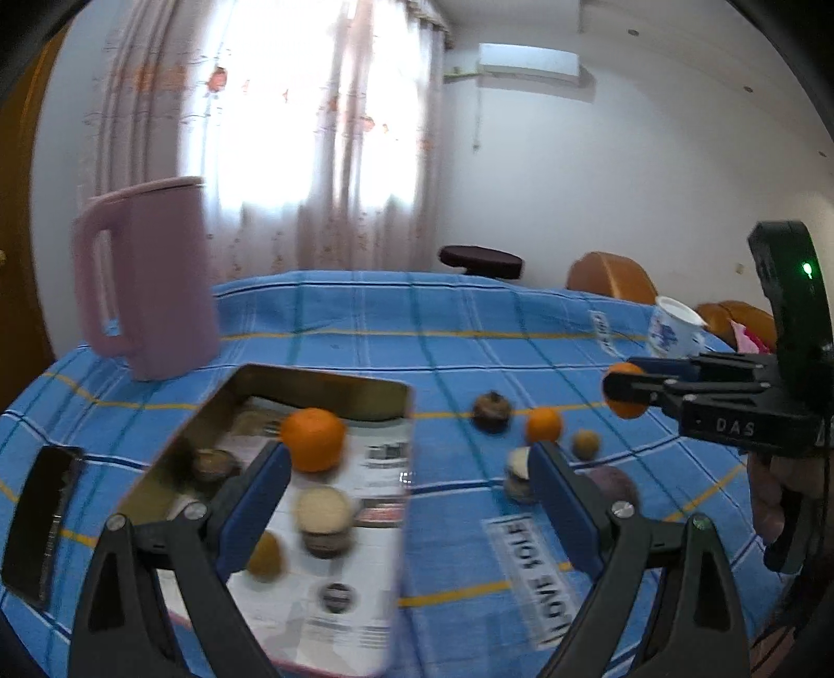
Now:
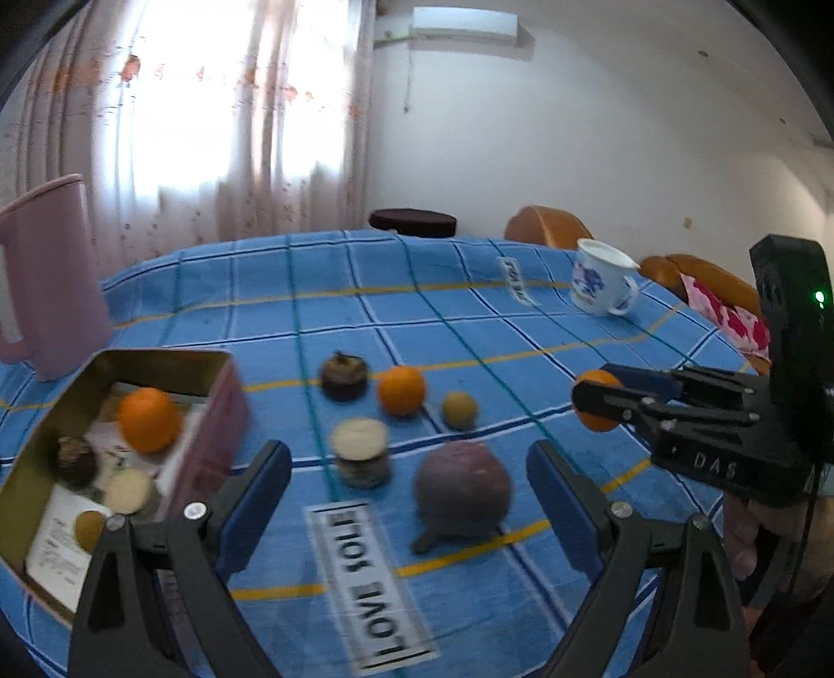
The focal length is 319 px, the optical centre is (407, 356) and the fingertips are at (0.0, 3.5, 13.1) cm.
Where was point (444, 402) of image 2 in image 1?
[574, 437]
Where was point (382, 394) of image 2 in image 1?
[531, 428]
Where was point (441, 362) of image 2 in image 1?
[561, 404]
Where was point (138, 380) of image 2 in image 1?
[278, 397]
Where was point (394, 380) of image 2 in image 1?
[541, 417]
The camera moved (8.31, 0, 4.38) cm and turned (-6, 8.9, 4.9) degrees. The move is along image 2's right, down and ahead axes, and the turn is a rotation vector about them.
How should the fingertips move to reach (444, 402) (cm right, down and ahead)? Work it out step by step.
Same point in image 1: (574, 437)
Lens distortion: too large to triangulate
Depth by eye ≈ 21.7 cm
Right of the camera = (x - centre x) * depth / focal length = (444 - 407) * 21.7 / 319 = 2.5 cm
Down from the camera = (y - centre y) * depth / focal length = (402 - 356) * 21.7 / 319 = 3.1 cm
Offset = (right, down, depth) - fingertips = (2.5, 3.1, 21.7) - (0.0, 3.5, 13.1) = (2.5, -0.4, 8.6) cm
If I closed now, would that point be between the fingertips? no
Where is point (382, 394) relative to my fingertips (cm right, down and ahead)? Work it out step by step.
Same point in image 1: (531, 428)
Lens distortion: too large to triangulate
Depth by eye ≈ 21.4 cm
Right of the camera = (x - centre x) * depth / focal length = (382 - 407) * 21.4 / 319 = -1.7 cm
Down from the camera = (y - centre y) * depth / focal length = (394 - 356) * 21.4 / 319 = 2.5 cm
Offset = (right, down, depth) - fingertips = (-1.7, 2.5, 21.4) - (0.0, 3.5, 13.1) = (-1.7, -1.0, 8.3) cm
If I closed now, would that point be between the fingertips? no
